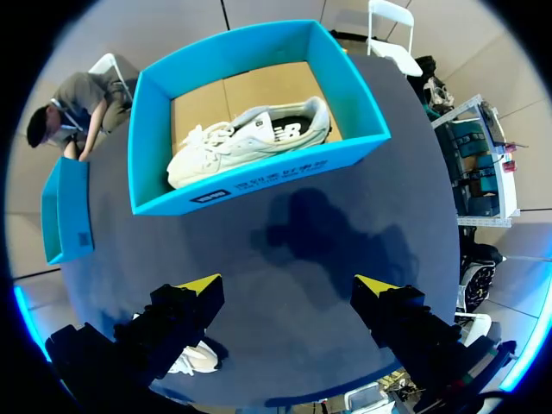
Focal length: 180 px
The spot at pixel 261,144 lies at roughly 0.22 m from the camera.
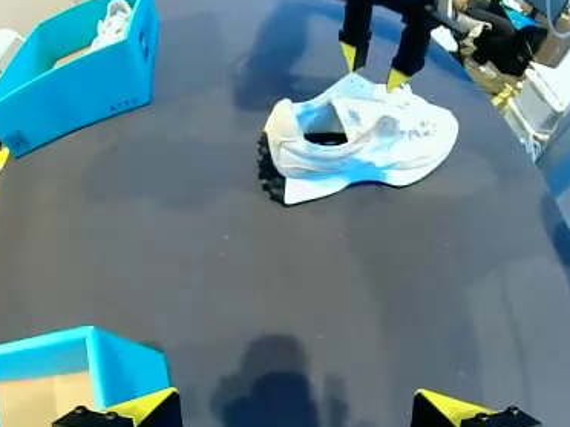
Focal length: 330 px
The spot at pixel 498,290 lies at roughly 0.34 m from the camera.
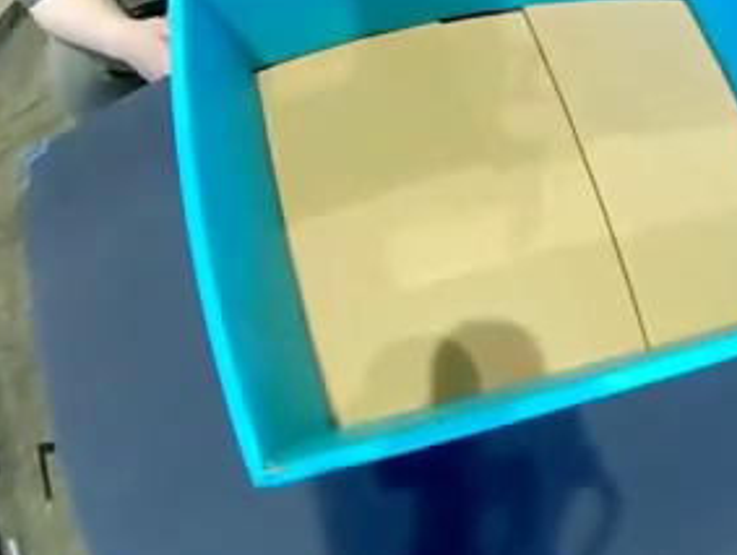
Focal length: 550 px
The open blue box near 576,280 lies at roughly 0.34 m from the camera.
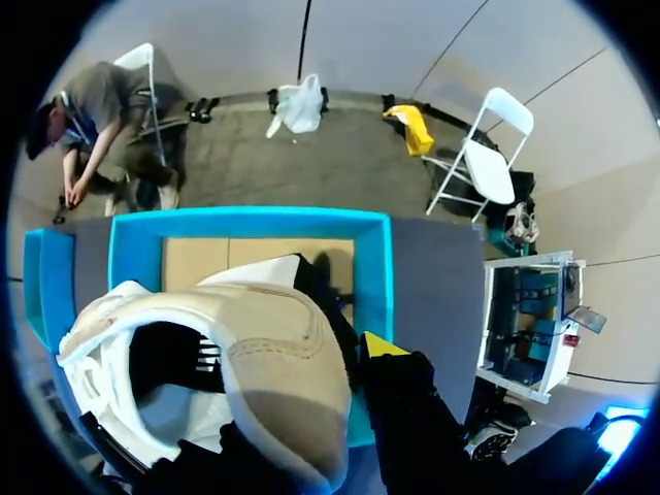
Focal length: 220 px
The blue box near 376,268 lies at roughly 0.26 m from the camera.
